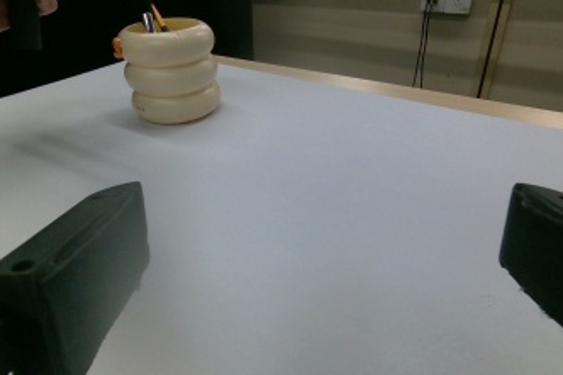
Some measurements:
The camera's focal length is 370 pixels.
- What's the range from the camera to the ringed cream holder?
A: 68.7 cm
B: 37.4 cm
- B
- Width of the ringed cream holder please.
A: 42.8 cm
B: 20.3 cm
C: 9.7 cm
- C
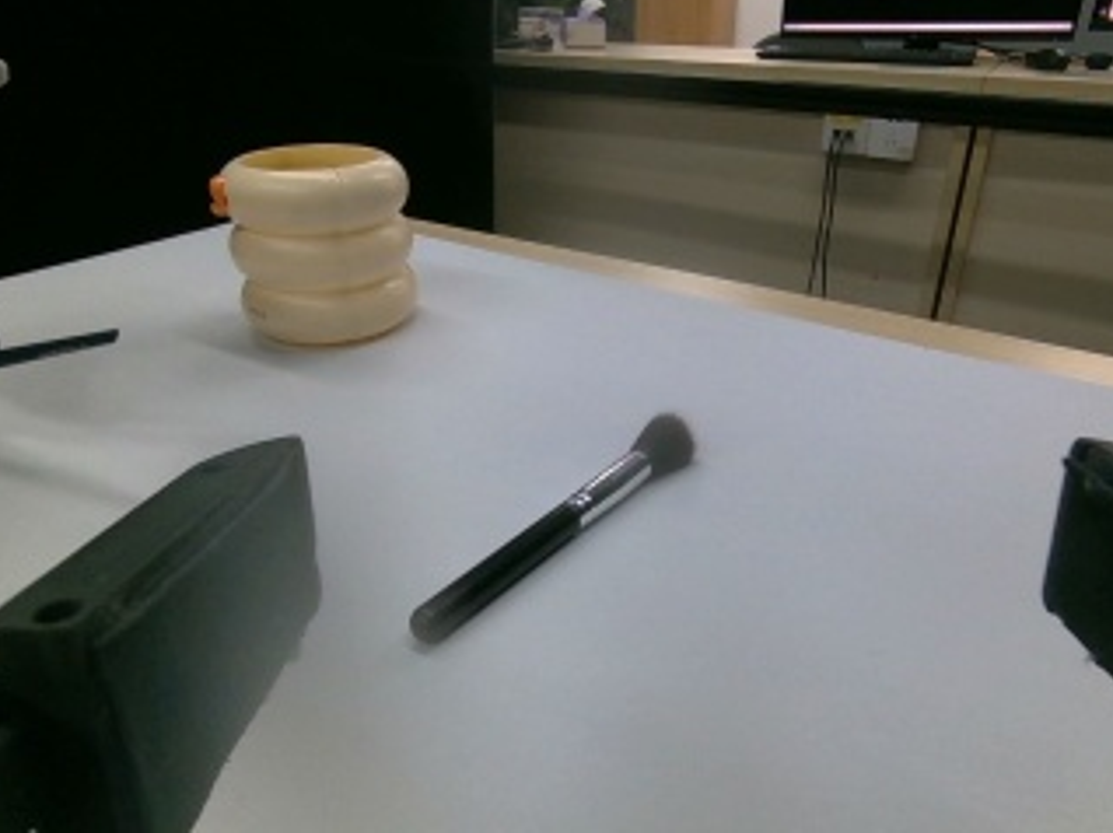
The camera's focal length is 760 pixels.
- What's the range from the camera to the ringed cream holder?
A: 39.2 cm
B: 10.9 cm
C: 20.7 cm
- A
